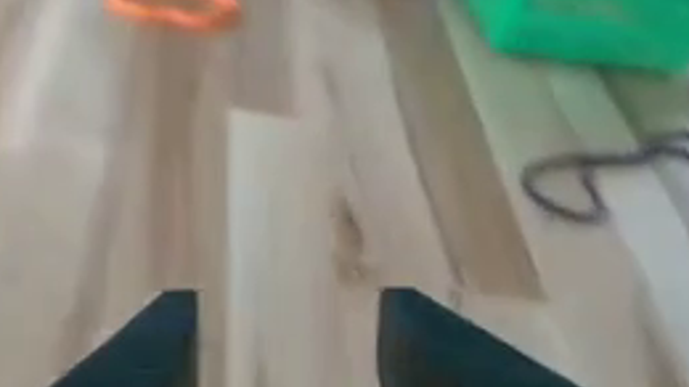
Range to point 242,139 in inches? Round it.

15

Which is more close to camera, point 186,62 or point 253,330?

point 253,330

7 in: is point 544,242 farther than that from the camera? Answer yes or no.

Yes.

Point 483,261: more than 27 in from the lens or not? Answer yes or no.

No.

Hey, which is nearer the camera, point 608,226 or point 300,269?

point 300,269

